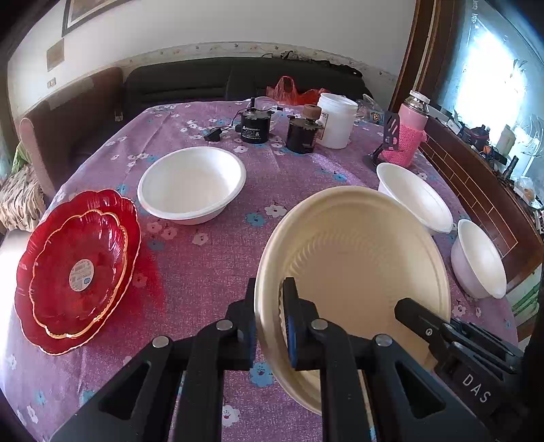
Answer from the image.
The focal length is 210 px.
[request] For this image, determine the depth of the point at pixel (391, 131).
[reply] 34.3 cm
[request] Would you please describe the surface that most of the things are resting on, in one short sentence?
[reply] They are on a table covered with a purple, patterned cloth with small blue and white flowers.
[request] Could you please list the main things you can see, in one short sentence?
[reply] I can see red dishes, several white bowls, a large cream-coloured bowl, small dark containers, a white cup, a pink flask and a black gripper.
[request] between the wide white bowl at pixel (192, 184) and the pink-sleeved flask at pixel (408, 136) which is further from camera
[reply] the pink-sleeved flask
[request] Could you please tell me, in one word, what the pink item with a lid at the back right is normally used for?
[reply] Drinking
